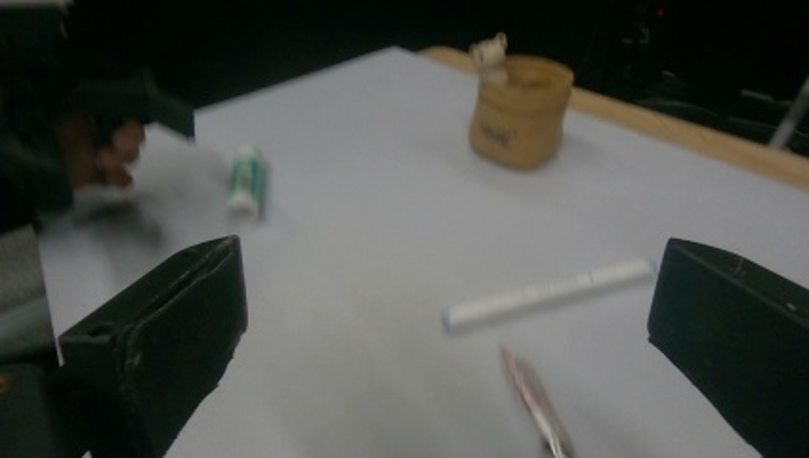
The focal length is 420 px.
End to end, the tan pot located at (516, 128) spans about 0.106 meters.
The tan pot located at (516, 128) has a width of 0.073 meters.
